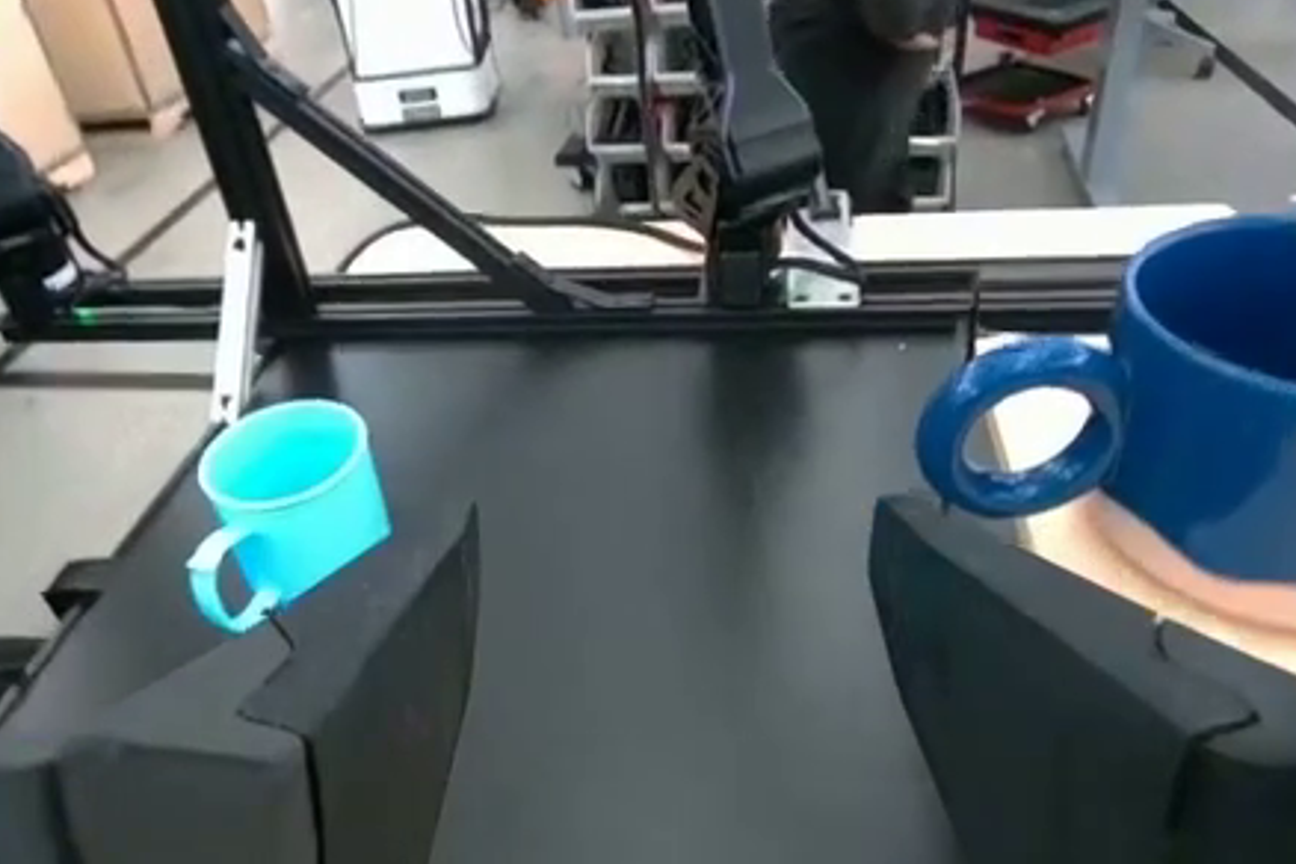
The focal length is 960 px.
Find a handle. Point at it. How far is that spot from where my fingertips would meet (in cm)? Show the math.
Where the fingertips would meet: at (673, 538), depth ≈ 10.9 cm
Handle: at (1045, 362), depth ≈ 27.2 cm
Ahead = object depth - fingertip depth = 27.2 - 10.9 = 16.3 cm
Right of the fingertips ≈ 12.2 cm
Down from the fingertips ≈ -2.2 cm
Straight-line distance = sqrt(ahead^2 + right^2 + down^2) = sqrt(16.3^2 + 12.2^2 + (-2.2)^2) = 20.5 cm
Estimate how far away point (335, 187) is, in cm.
335.5
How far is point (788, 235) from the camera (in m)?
0.731
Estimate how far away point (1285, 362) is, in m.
0.320
